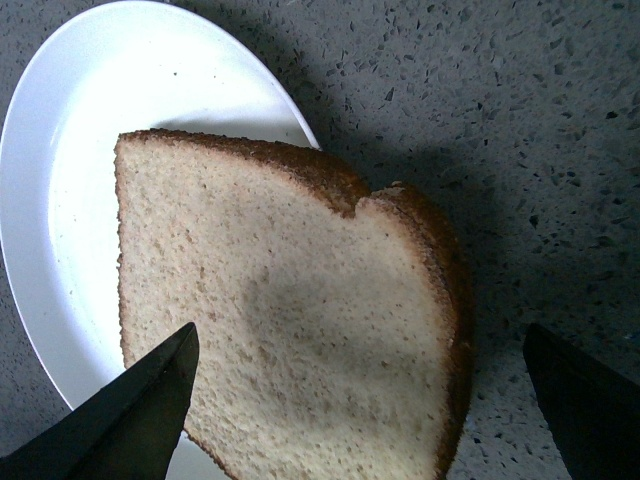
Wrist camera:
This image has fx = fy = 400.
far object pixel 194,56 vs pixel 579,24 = pixel 194,56
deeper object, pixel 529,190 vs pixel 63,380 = pixel 63,380
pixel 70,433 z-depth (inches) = 2.5
